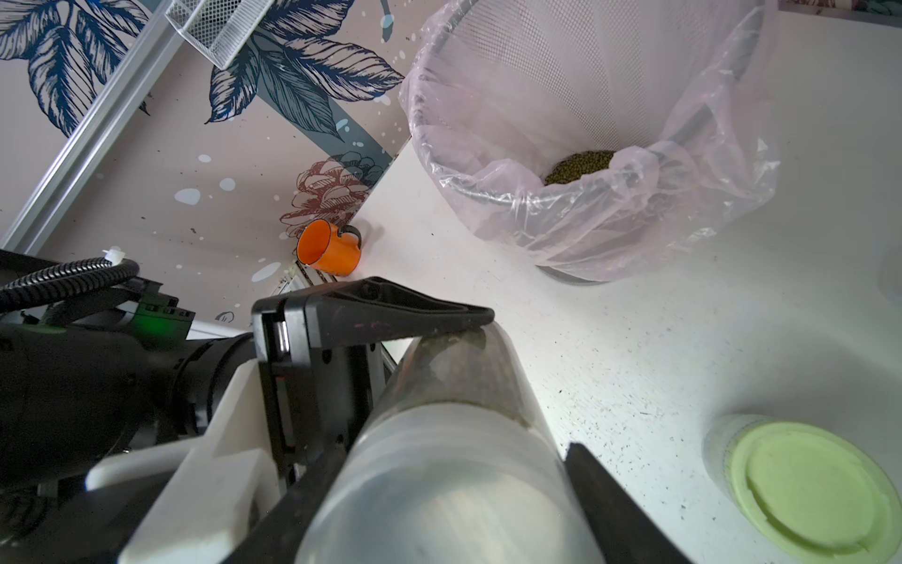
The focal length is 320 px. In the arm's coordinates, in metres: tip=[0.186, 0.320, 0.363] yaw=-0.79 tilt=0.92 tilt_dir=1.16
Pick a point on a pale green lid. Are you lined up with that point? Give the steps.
Pale green lid: at (812, 492)
Where the gripper would land if lowered straight down: (577, 423)
Error right in the picture ≈ 0.154 m
Error up in the picture ≈ -0.033 m
Picture right, in the arm's axes = (cos(yaw), sin(yaw)) = (cos(-0.79), sin(-0.79)) = (0.704, -0.710)
Picture up, in the arm's axes = (-sin(yaw), cos(yaw)) = (0.710, 0.704)
Move = error right × picture right + error up × picture up = 0.154 × (0.704, -0.710) + (-0.033) × (0.710, 0.704) = (0.085, -0.133) m
Goal = tip + move = (0.186, 0.320) + (0.085, -0.133) = (0.271, 0.187) m
Length of the move = √(0.085² + (-0.133)²) = 0.158 m
Lined up (within 0.02 m)? 0.158 ≥ 0.02, so no
